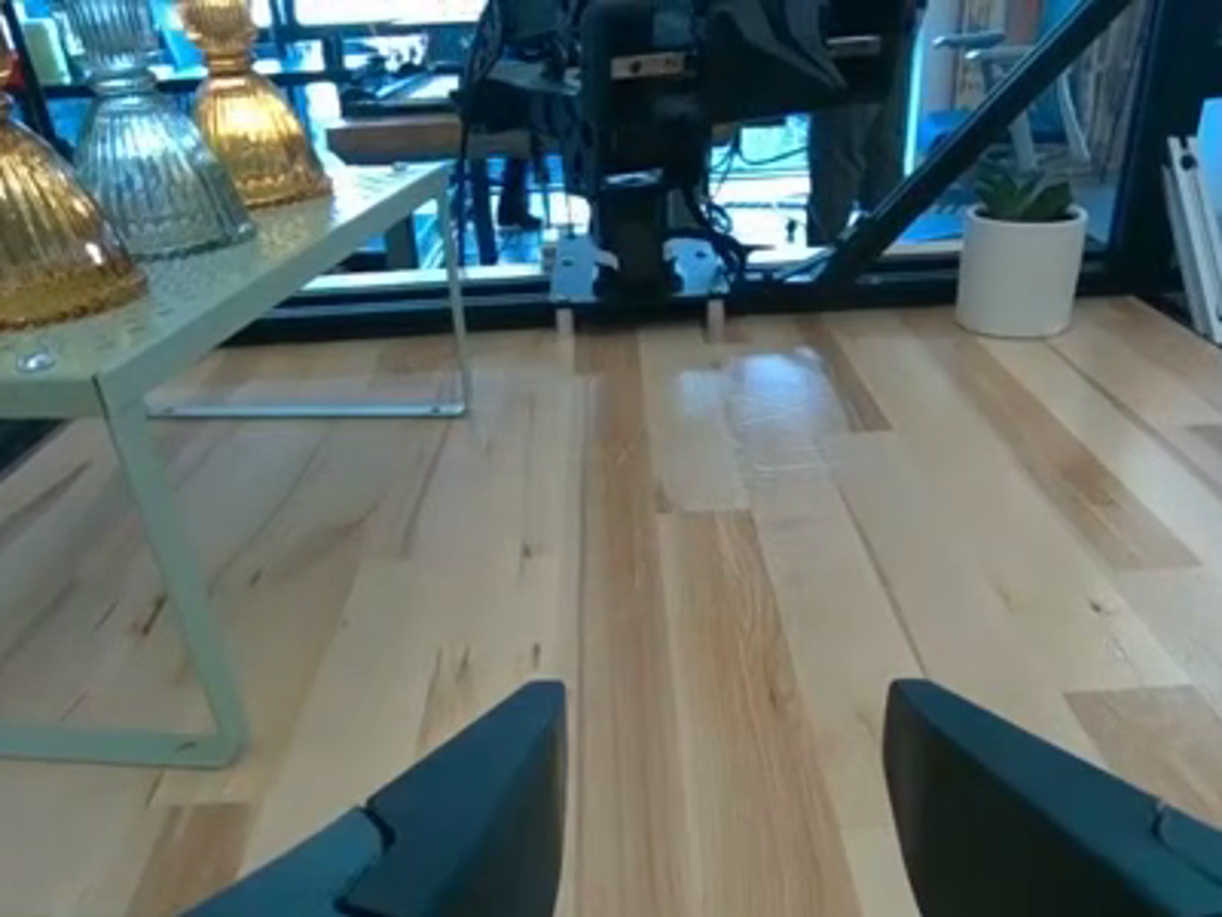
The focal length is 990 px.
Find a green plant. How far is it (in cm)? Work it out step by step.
Position in the image: (1024, 197)
Edges: (974, 188), (1071, 204)
Size in the image = sqrt((1071 - 974)^2 + (204 - 188)^2) = 98 px
True size ≈ 6.4 cm
Depth = focal length * true size / size in the image = 990 * 6.4 / 98 = 64.7 cm
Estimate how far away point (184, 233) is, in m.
0.377
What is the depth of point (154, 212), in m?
0.368
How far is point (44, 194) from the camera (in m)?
0.304
